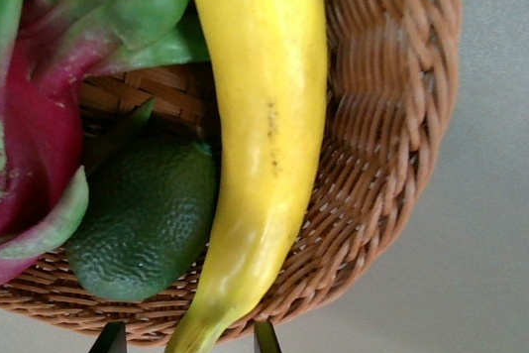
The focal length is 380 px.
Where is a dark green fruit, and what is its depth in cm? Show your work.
Pixel: (148, 220)
Edges: (113, 300), (176, 139)
Apparent span = sqrt((176 - 113)^2 + (300 - 139)^2) = 173 px
Actual span: about 8.0 cm
Depth = focal length * actual span / apparent span = 380 * 8.0 / 173 = 17.6 cm
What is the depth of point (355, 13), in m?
0.138
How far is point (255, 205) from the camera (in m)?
0.154
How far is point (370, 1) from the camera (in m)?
0.128
